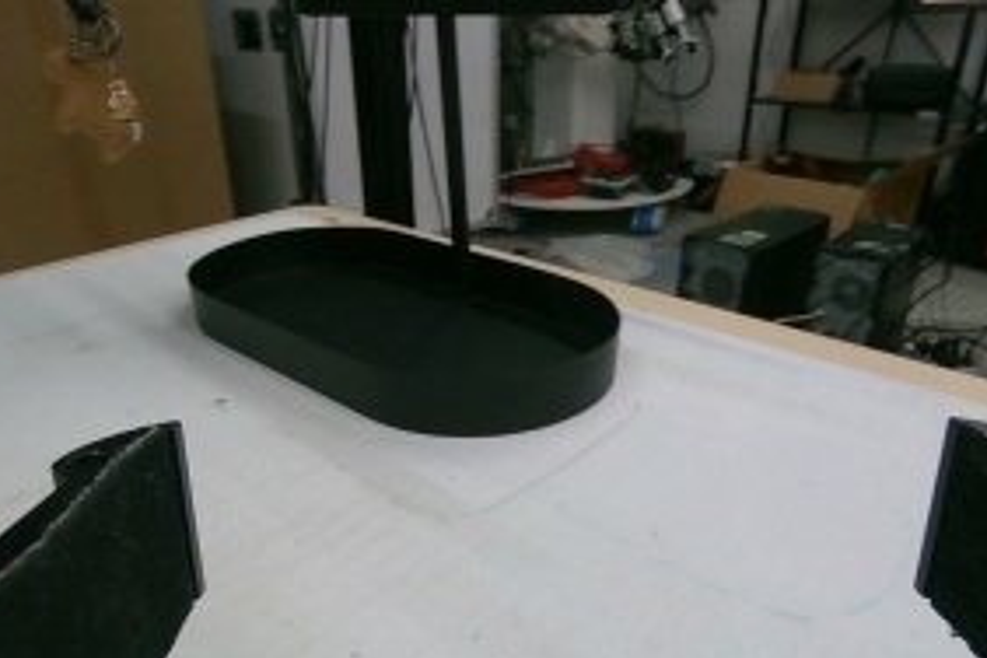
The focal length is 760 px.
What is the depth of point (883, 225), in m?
1.773
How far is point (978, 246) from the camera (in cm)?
245.3
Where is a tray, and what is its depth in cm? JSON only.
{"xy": [442, 337], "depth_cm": 44.4}
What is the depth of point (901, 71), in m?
2.580
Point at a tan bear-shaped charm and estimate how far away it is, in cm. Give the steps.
Location: (96, 113)
Endpoints: (61, 131), (118, 74)
Apparent size = √((118 − 61)² + (131 − 74)²) = 81 px
Actual size ≈ 4.1 cm
Depth = focal length × actual size ÷ apparent size = 760 × 4.1 ÷ 81 = 38.5 cm
